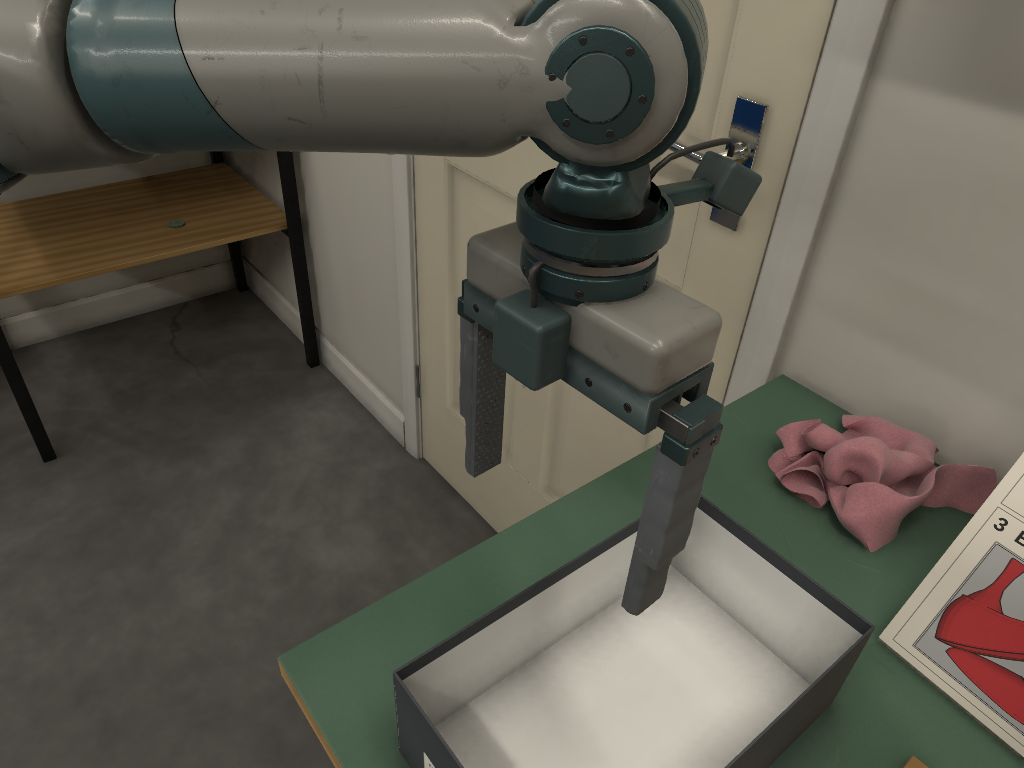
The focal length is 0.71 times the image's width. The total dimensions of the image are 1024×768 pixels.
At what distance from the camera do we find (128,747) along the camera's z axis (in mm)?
1285

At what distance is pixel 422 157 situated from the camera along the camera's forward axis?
140.7 cm

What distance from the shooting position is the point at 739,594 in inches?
23.01

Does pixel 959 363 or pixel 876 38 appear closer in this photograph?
pixel 876 38

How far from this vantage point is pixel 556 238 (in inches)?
12.14

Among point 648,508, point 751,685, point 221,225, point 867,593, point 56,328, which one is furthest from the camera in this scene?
point 56,328

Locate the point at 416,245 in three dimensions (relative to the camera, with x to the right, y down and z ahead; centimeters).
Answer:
(-19.9, -28.9, 154.7)

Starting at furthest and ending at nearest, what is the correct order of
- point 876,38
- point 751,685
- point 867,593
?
point 876,38 → point 867,593 → point 751,685

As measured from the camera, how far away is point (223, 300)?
2475 mm

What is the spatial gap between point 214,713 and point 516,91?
1.39 metres

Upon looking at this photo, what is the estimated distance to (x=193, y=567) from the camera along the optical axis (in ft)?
5.24

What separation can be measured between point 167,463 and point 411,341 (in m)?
0.71

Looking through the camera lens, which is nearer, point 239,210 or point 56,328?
point 239,210

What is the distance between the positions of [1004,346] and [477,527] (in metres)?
1.22

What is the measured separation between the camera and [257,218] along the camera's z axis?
6.426ft

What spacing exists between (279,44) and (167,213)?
6.176 ft

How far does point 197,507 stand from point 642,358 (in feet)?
5.44

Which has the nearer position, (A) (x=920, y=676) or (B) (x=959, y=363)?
(A) (x=920, y=676)

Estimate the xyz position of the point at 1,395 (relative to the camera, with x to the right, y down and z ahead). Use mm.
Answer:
(-1395, 31, 2024)

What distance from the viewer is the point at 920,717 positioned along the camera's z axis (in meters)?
0.54

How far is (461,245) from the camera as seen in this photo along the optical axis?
4.639ft

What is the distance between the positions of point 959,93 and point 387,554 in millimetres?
1360

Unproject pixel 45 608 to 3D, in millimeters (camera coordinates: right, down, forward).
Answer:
(-943, 454, 1497)
